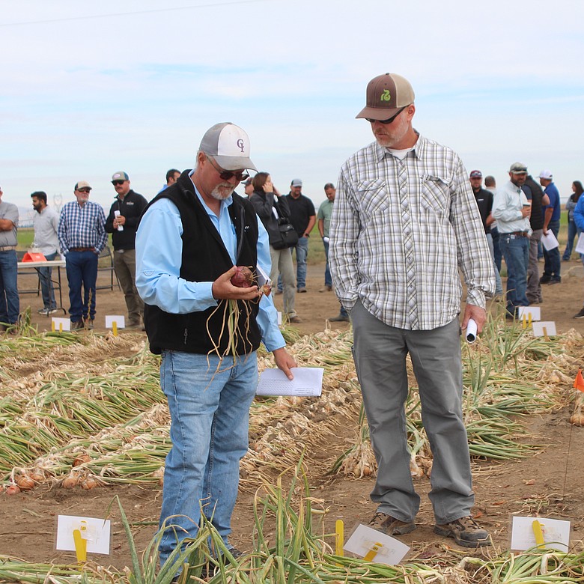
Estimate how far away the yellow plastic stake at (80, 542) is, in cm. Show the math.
Edge pixels: (80, 525), (84, 563)
True span: about 13.4 cm
Span in pixels = sqrt((84 - 80)^2 + (563 - 525)^2) = 38 px
Focal length: about 860 px
Distance = focal length * true span / span in pixels = 860 * 13.4 / 38 = 303.3 cm
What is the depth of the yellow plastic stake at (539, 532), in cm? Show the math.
Edge pixels: (535, 518), (541, 546)
True span: about 10.2 cm
Span in pixels = sqrt((541 - 535)^2 + (546 - 518)^2) = 29 px
Distance = focal length * true span / span in pixels = 860 * 10.2 / 29 = 302.5 cm
